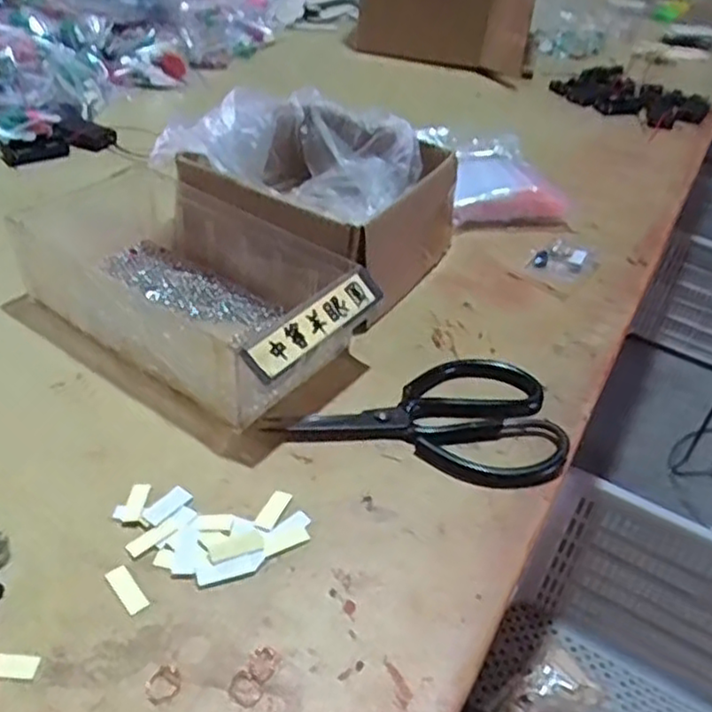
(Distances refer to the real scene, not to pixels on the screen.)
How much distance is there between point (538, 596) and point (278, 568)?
0.926 m

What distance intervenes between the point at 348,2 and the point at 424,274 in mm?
822

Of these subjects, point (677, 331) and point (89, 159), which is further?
point (677, 331)

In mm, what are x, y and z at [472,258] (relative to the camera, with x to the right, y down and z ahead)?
(104, -88, 633)

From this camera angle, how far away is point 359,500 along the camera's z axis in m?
0.407

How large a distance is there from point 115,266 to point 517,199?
1.211 ft

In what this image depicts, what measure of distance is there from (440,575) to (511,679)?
2.765 ft

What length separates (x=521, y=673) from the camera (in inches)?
43.47

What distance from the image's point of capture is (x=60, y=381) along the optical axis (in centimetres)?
46.1

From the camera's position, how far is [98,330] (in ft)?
1.593

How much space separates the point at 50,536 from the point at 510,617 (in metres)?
0.969

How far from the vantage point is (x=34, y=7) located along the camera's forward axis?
84.2cm

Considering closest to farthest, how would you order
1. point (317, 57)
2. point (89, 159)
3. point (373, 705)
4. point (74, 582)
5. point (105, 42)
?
point (373, 705) < point (74, 582) < point (89, 159) < point (105, 42) < point (317, 57)

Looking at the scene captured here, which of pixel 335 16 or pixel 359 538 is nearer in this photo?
pixel 359 538

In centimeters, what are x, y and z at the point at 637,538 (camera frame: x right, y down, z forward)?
(40.6, 26.4, 102.1)

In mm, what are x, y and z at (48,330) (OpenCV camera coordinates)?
(-217, -18, 499)

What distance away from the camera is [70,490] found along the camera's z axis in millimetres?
396

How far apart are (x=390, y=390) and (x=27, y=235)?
265mm

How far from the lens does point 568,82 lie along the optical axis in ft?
3.382

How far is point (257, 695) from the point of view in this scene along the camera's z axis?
314 mm

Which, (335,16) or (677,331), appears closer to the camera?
(335,16)

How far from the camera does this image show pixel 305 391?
18.75 inches

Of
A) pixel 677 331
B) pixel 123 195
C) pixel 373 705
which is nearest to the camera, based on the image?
pixel 373 705
